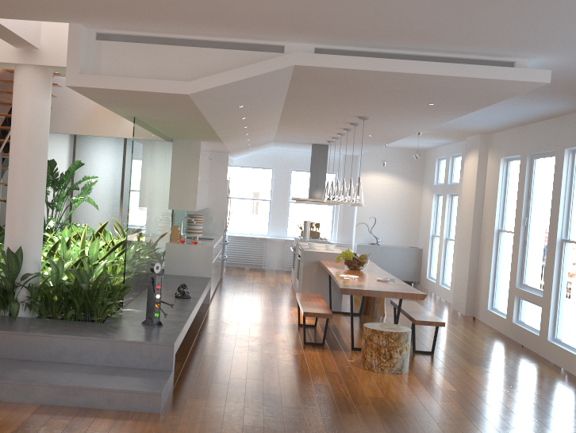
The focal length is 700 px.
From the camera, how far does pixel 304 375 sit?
20.8 ft

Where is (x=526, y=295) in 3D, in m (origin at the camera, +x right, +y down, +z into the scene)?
(2.88, 0.96, 8.69)

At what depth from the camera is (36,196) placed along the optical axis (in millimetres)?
6113

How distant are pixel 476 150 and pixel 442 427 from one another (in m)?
6.30

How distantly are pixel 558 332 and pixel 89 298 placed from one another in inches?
201

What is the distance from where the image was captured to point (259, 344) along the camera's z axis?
7484 mm

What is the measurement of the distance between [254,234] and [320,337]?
7050 mm

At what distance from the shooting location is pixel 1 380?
16.0 ft

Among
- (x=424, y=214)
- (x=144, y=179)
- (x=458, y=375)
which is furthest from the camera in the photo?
(x=424, y=214)

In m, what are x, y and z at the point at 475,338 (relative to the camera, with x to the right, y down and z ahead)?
(2.32, 1.52, 8.85)

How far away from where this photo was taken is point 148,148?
7.79m

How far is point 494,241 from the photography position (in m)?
10.0

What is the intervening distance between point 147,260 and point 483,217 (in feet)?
16.7

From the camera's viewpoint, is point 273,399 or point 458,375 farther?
point 458,375

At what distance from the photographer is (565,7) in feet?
12.6

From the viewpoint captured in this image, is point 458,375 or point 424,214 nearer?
point 458,375

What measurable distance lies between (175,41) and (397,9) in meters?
1.79

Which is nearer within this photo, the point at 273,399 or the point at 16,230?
the point at 273,399

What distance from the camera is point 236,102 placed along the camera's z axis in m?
6.09

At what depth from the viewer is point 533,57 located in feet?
16.8

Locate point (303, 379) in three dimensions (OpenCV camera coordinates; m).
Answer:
(0.13, 1.43, 6.21)

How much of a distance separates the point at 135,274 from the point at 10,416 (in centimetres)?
299

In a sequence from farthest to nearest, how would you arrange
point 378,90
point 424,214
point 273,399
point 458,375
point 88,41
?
point 424,214 → point 458,375 → point 378,90 → point 273,399 → point 88,41
